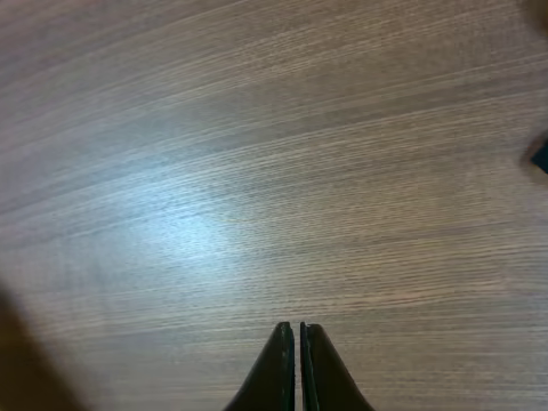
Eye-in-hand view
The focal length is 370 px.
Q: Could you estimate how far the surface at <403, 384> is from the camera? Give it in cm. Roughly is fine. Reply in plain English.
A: The estimated depth of the surface at <403, 384> from the camera is 28 centimeters.
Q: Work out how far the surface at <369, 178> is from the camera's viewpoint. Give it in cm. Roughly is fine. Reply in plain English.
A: Judging by eye, the surface at <369, 178> is 30 centimeters from the camera.
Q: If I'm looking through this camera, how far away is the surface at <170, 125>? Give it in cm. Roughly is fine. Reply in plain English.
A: Seen from the camera, the surface at <170, 125> lies at a depth of 36 centimeters.
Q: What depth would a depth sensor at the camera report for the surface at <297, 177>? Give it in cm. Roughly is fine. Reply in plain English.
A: The z-distance from the camera to the surface at <297, 177> is 32 centimeters.
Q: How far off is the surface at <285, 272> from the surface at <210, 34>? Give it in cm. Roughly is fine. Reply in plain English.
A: The actual distance between the surface at <210, 34> and the surface at <285, 272> is close to 23 centimeters.
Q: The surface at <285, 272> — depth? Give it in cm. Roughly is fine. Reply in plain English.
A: In this image, the depth of the surface at <285, 272> is roughly 32 centimeters.
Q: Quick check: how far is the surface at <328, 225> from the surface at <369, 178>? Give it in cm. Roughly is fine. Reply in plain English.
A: Taking depth into account, the surface at <328, 225> and the surface at <369, 178> are 5 centimeters apart.
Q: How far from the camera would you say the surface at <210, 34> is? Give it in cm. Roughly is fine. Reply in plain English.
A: Looking through the camera, the surface at <210, 34> is about 35 centimeters away.
